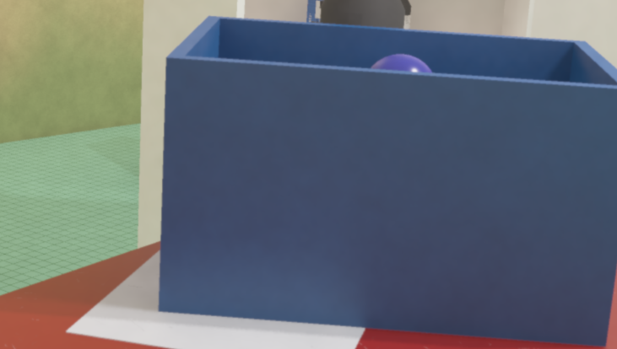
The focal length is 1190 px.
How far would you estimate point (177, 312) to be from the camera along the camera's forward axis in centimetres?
101.9

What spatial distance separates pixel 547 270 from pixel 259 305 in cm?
24.3

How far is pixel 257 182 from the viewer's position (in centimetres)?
98.5

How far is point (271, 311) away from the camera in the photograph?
1014mm

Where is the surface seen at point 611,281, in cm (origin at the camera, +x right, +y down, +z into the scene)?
(25.1, 8.8, 99.2)

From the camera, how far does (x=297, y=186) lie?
0.985 metres

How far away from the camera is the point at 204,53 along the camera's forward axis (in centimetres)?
110.1

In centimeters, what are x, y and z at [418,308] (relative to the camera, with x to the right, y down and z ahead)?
(9.2, 11.3, 100.7)

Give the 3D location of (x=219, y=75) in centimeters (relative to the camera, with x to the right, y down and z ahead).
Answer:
(-7.2, -8.0, 96.4)

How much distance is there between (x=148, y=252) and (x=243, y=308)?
0.188 m

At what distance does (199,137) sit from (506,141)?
0.819ft

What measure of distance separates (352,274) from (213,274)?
11.7cm

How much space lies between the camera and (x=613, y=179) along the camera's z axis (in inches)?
38.17

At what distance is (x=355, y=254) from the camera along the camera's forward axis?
3.271 ft

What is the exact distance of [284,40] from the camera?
47.33 inches

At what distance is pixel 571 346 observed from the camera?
100.4 centimetres

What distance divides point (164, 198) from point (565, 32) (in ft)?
4.651

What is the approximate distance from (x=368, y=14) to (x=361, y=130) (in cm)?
26.8
